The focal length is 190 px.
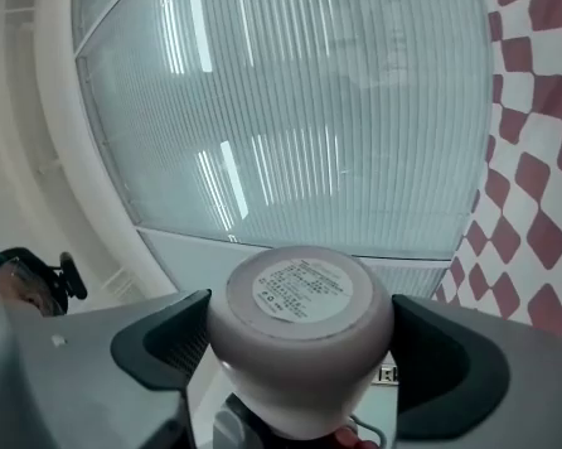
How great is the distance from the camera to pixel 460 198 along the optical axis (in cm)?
38.2

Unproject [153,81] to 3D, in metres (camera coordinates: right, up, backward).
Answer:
(-0.457, 0.479, -0.495)

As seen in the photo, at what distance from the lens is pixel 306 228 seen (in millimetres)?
632

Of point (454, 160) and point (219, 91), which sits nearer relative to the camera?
point (454, 160)

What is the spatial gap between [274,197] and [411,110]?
0.452 metres

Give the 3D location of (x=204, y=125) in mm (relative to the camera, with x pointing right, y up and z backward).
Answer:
(-245, 305, -539)

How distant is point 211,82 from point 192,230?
64.0cm

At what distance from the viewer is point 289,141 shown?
1.580 feet

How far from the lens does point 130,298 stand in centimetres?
202.8

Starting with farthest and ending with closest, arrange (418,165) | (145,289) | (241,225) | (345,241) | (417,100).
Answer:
(145,289) > (241,225) > (345,241) > (418,165) > (417,100)

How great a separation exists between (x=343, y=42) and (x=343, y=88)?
0.105 meters

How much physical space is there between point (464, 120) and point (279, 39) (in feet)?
1.538

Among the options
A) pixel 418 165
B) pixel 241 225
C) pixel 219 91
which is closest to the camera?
pixel 418 165

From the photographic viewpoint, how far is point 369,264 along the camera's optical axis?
582 mm

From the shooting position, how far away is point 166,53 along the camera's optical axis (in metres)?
0.419

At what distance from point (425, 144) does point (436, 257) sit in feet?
1.186

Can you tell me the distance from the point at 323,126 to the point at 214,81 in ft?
1.095

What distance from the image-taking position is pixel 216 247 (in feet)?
2.848

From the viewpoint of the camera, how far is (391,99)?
328mm

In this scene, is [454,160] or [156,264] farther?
[156,264]

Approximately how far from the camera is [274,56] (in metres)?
0.356

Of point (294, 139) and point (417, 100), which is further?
point (294, 139)

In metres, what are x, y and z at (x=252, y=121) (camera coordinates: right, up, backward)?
(-0.082, 0.280, -0.481)
